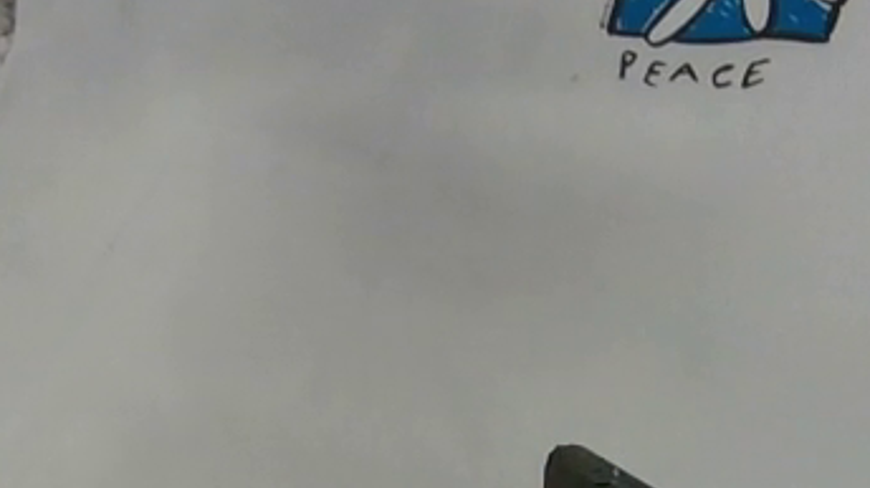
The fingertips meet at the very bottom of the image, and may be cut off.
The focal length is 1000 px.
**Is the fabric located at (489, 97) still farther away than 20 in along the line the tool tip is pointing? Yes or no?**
no

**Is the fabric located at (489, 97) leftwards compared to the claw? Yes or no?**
no

